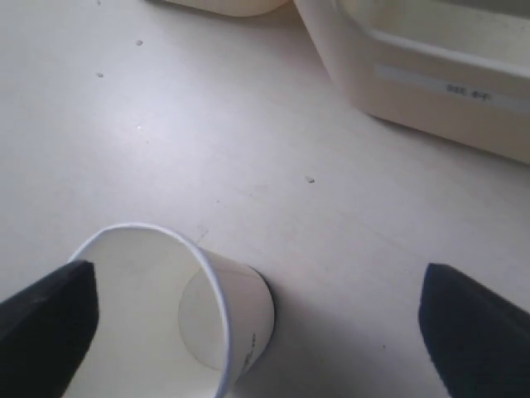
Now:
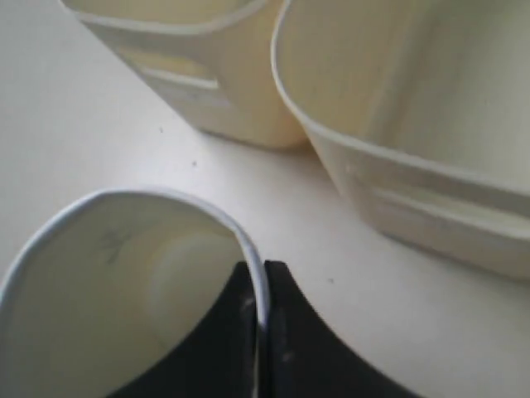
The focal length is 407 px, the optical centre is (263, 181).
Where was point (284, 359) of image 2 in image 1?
on the gripper
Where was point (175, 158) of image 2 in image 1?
[116, 37]
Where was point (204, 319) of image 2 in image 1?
on the gripper
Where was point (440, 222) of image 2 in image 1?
[474, 84]
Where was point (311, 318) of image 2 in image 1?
on the gripper
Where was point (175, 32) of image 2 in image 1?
out of view
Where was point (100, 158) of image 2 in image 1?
[25, 42]
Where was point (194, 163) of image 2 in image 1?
[140, 42]
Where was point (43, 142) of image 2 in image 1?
out of view
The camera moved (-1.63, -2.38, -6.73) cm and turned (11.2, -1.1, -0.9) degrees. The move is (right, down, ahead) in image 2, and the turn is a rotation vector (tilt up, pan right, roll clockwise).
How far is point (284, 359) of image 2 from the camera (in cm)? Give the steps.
Same point in image 1: it moves with the camera, so can't triangulate
Depth ≈ 7.1 cm
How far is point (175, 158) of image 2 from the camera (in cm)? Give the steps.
Same point in image 1: (116, 37)
Lens distortion: small
With the camera's turn undone = (116, 37) rotated by (-11.2, 1.1, 0.9) degrees = (133, 120)
Parallax in x = 133 − 175 = -42 px
Pixels from centre = 133 − 263 = -130 px
Depth = (focal length × move right − pixels from centre × move ahead) ÷ parallax = (407 × (-1.63) − (-130) × (-6.73)) ÷ (-42) = (-663.41 − 874.9) ÷ (-42) = -1538.31 ÷ (-42) = 36.6 cm
